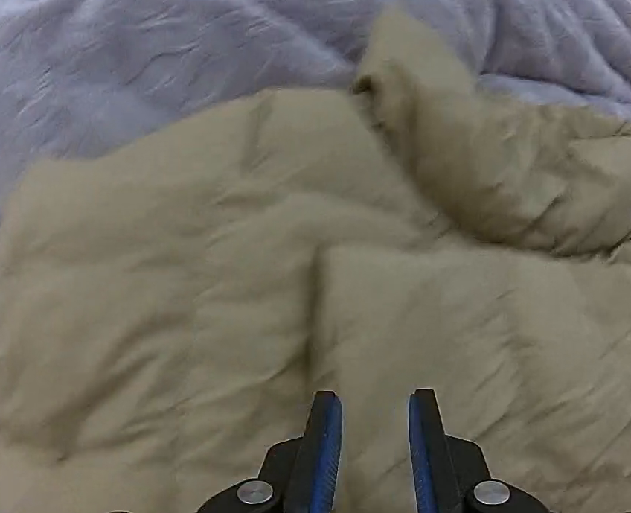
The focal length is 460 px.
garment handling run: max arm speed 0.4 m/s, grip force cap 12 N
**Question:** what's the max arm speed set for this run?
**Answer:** Max arm speed is 0.4 m/s.

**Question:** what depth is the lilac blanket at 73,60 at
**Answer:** approximately 198 millimeters

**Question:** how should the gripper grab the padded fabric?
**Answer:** Pinch a raised fold or edge gently and lift slowly so the fabric doesn't snag or slip.

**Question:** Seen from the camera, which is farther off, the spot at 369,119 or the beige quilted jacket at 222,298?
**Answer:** the spot at 369,119

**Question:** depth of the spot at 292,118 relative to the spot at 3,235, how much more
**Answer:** approximately 51 millimeters

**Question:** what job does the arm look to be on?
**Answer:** Probably folding or picking up a garment

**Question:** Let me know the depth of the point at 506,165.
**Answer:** approximately 237 millimeters

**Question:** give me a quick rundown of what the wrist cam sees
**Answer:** A beige quilted padded item, likely a jacket, fills most of the view, with part of it folded over at the upper right. Behind it is a pale lilac textured fabric. Two black gripper fingers with blue inner pads are open at the bottom edge.

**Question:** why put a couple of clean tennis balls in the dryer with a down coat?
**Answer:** They break up clumps so the down dries evenly and fluffs back up.

